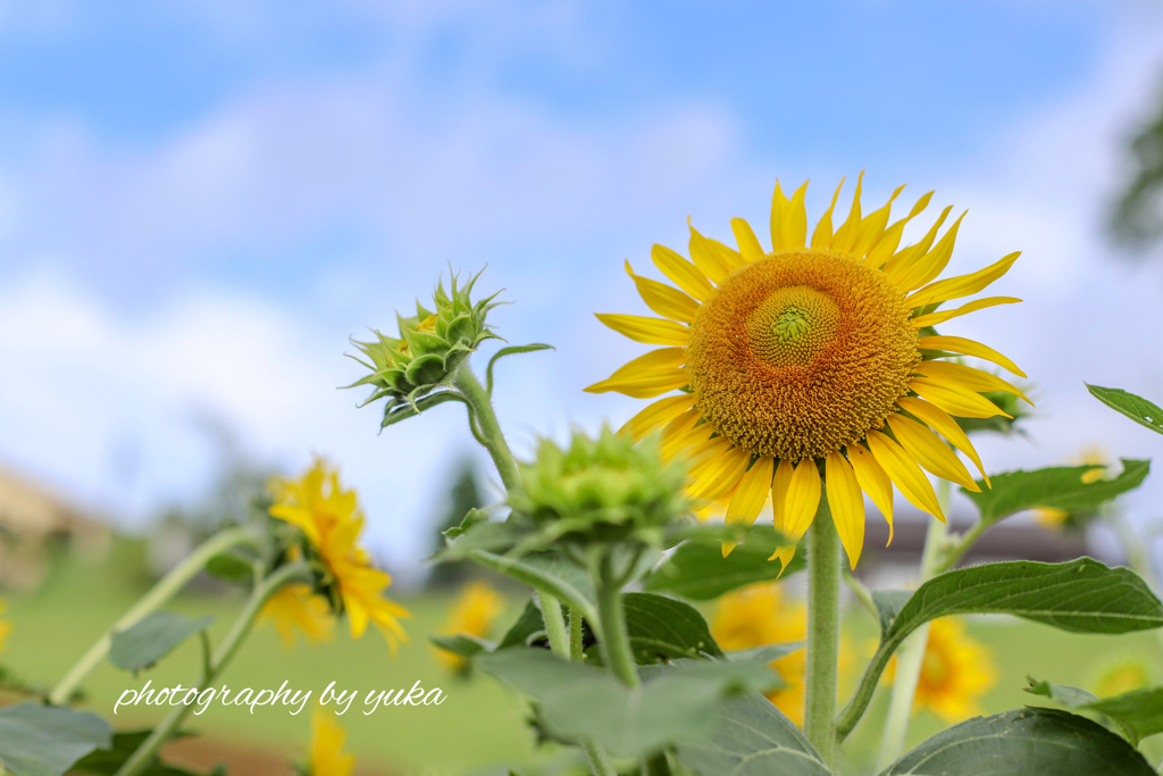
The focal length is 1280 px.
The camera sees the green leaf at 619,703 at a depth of 16.2 in.
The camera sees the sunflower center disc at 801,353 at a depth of 25.0 in.
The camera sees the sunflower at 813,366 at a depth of 24.7 in.
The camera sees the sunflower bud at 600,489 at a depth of 17.2 in.
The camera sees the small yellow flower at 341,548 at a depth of 32.6 in.
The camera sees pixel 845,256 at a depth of 25.8 in.
